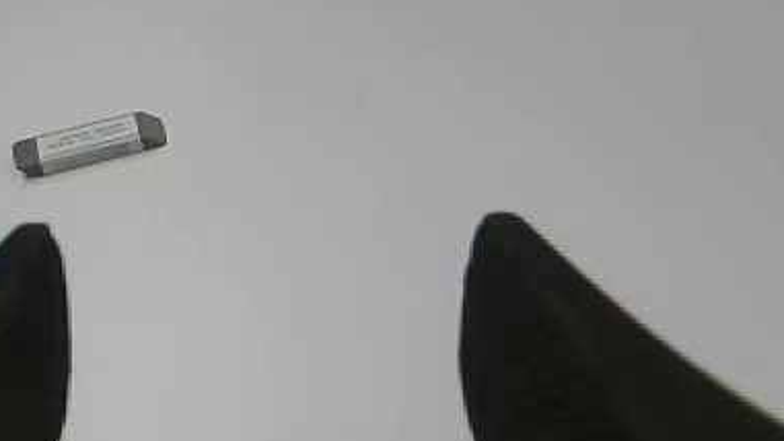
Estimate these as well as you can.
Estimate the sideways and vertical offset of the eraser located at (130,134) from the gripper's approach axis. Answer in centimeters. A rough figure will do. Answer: left by 5 centimeters; down by 12 centimeters
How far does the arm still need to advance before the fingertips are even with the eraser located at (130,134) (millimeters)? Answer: about 288 millimeters
